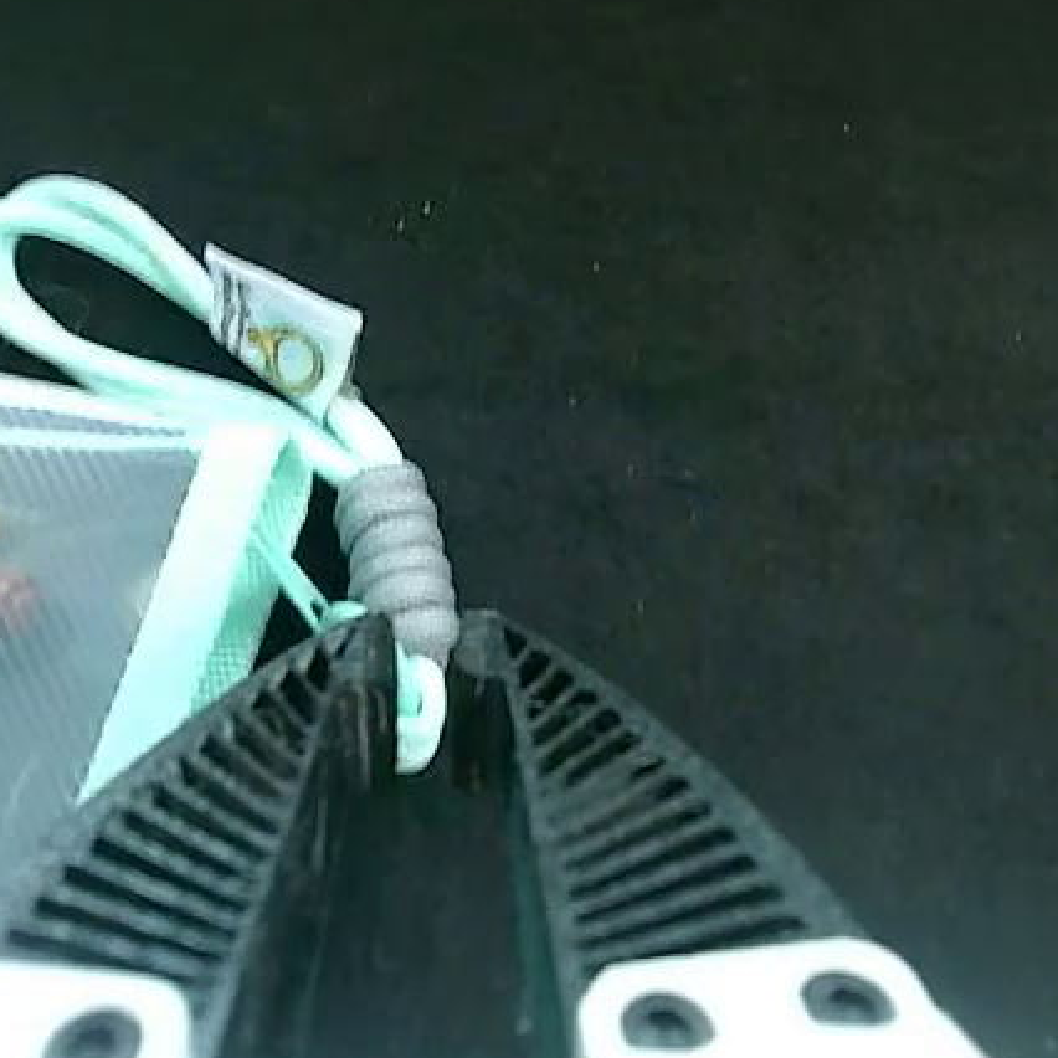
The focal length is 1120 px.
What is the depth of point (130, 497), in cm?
17.9
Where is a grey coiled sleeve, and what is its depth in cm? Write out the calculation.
Location: (396, 540)
Edges: (348, 583), (447, 558)
Size in pixels = sqrt((447 - 348)^2 + (583 - 558)^2) = 102 px
Physical size: about 1.5 cm
Depth = focal length * physical size / size in pixels = 1120 * 1.5 / 102 = 16.5 cm
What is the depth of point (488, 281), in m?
0.219
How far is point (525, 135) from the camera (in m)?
0.238
